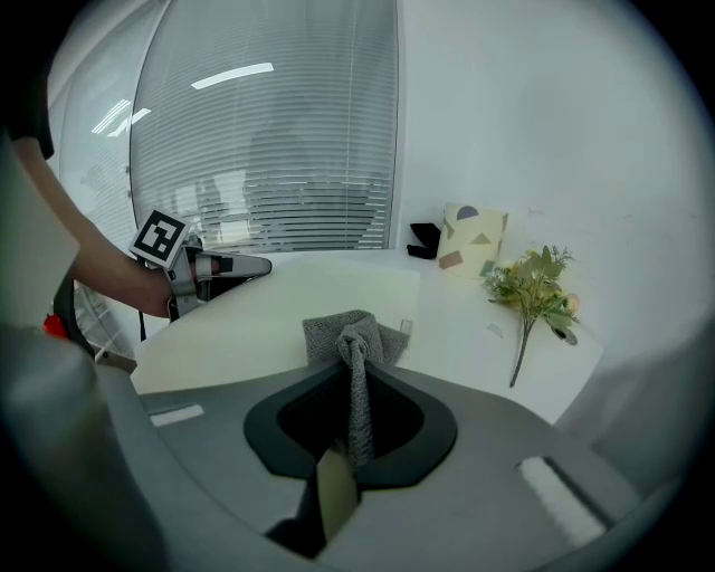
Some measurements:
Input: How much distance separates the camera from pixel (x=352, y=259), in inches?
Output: Somewhere near 19.5 inches.
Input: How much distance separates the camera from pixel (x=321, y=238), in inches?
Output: Somewhere near 23.4 inches.
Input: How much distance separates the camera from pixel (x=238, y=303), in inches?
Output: Somewhere near 7.3 inches.
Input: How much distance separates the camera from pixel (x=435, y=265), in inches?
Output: Somewhere near 18.7 inches.
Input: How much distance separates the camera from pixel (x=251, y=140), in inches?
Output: Somewhere near 15.6 inches.
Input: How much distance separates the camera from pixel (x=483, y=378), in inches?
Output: Somewhere near 6.0 inches.
